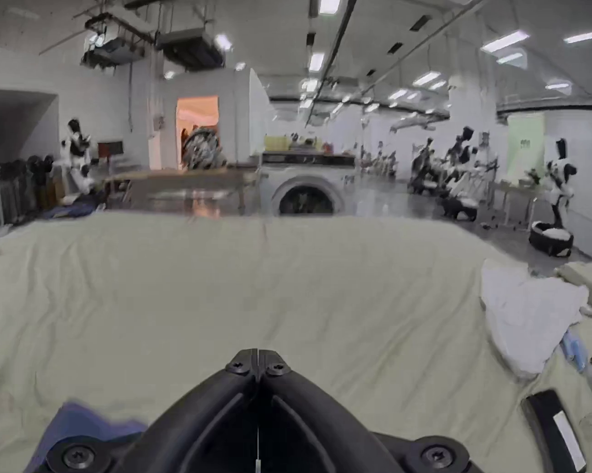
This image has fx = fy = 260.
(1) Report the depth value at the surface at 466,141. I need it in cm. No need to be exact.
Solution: 356 centimeters
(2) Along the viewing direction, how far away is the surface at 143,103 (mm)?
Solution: 4947 millimeters
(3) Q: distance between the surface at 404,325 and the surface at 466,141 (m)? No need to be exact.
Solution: 4.49 meters
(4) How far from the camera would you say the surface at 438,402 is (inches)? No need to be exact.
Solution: 10 inches
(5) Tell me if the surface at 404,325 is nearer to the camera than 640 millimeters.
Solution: yes
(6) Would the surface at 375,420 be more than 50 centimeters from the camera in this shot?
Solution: no
